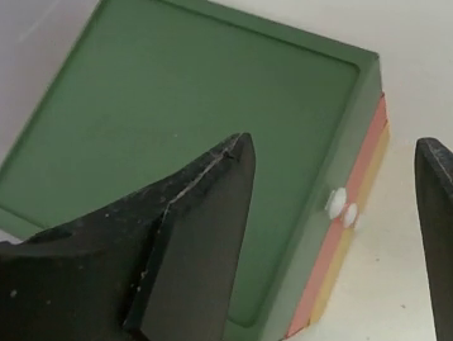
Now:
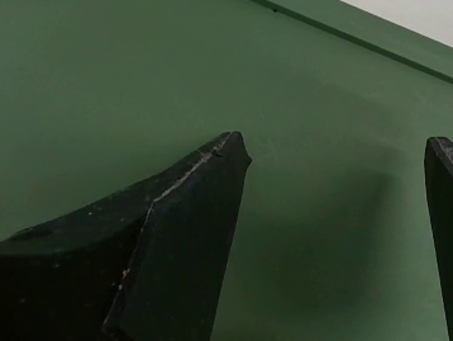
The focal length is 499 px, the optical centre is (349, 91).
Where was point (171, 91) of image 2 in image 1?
[227, 83]
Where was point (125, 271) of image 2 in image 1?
on the gripper
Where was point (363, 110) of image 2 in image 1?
[319, 93]
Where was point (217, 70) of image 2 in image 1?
[249, 73]
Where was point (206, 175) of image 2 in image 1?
on the gripper
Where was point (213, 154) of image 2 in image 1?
on the gripper
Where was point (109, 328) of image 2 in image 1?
on the gripper
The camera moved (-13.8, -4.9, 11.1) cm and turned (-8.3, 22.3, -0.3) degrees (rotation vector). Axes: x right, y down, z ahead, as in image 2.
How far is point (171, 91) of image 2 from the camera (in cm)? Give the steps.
Match in image 1: (227, 83)
Lens distortion: small
With the camera's turn undone = (227, 83) rotated by (8.3, -22.3, 0.3) degrees = (-18, -2)
Disparity in x = -18 - 171 = -189 px
Pixels from centre = -18 - 349 = -367 px
Depth = (focal length × move right - pixels from centre × move ahead) / disparity = (499 × (-13.8) - (-367) × 11.1) / (-189) = (-6886.2 - (-4073.7)) / (-189) = -2812.5 / (-189) = 14.9 cm
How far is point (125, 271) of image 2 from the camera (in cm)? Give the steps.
Match in image 1: it moves with the camera, so can't triangulate
Estimated depth ≈ 7.6 cm
